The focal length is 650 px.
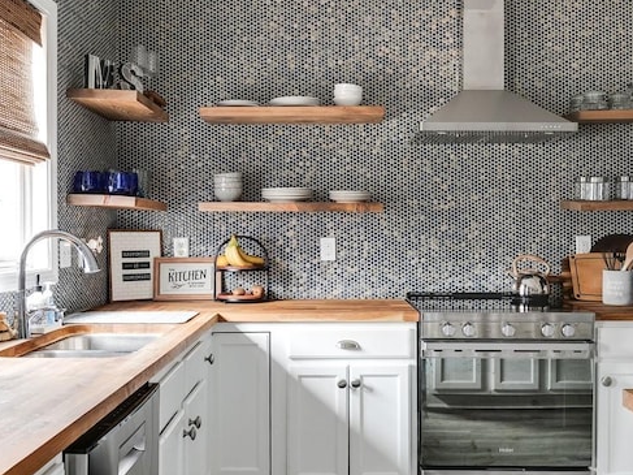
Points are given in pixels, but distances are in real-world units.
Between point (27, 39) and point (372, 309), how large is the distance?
69.9 inches

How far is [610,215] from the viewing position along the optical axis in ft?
11.3

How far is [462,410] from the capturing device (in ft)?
9.14

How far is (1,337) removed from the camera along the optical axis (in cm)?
222

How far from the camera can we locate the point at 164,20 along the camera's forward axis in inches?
137

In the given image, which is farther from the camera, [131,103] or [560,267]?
[560,267]

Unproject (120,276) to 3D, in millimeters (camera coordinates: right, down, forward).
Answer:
(-1004, 199, 3396)

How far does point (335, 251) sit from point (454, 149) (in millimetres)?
836

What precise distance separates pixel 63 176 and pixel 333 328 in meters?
1.30

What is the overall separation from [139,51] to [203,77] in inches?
17.4

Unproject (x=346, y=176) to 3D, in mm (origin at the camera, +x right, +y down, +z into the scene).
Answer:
(161, -327, 3483)

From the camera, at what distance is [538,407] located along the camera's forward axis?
109 inches

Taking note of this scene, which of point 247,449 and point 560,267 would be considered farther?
point 560,267

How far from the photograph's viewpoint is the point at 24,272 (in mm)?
2285

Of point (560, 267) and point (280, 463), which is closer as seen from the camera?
point (280, 463)

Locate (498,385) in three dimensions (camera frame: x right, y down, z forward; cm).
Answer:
(78, 64, 277)

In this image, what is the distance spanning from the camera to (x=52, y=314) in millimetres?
2428

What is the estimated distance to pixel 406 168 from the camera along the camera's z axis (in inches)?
136

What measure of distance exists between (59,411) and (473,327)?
1870 mm

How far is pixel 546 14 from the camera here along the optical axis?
3.44 metres

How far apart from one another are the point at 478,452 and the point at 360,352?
2.19 feet
